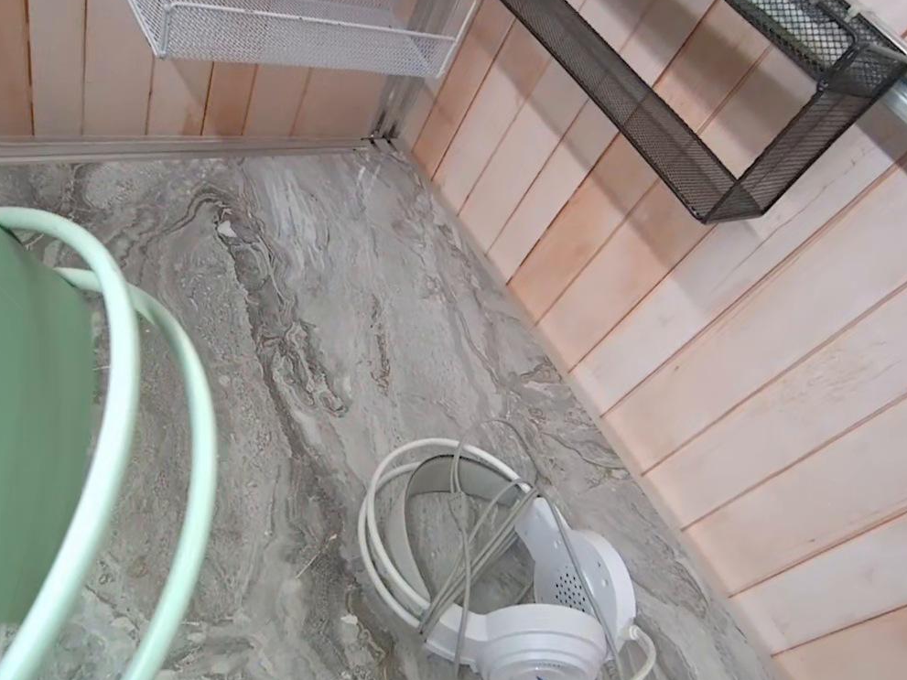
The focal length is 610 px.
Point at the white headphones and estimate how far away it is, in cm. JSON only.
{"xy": [539, 646], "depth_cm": 41.5}
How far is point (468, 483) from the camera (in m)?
0.550
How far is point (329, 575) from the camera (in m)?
0.478
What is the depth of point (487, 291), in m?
0.747
